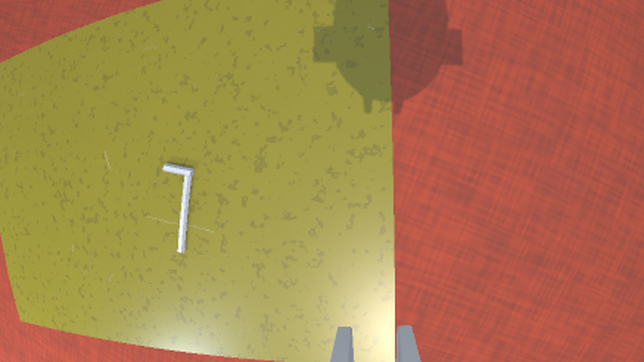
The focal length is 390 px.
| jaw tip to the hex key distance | 0.227 m. |
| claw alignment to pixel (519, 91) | Right 0.105 m, then up 0.071 m. |
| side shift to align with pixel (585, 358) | Right 0.186 m. |
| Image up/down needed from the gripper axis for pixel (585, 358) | Down. |
